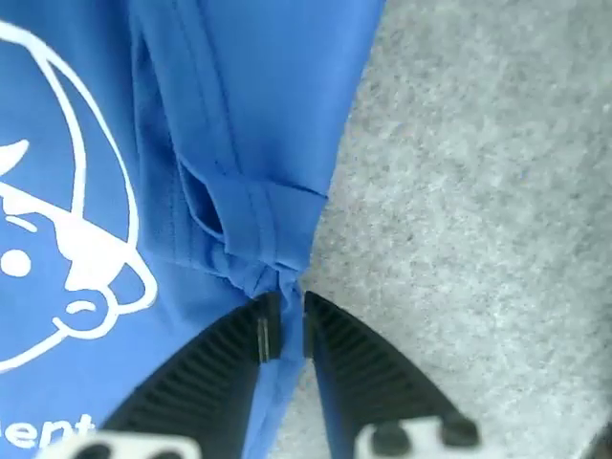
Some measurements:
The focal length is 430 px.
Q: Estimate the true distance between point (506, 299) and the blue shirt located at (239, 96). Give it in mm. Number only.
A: 143
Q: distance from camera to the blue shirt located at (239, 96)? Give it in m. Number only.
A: 0.132
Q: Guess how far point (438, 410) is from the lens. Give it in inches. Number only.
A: 3.2
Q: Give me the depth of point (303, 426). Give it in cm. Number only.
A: 21.9
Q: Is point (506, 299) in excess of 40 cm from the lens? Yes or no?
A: No
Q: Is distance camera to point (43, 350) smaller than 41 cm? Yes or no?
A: Yes
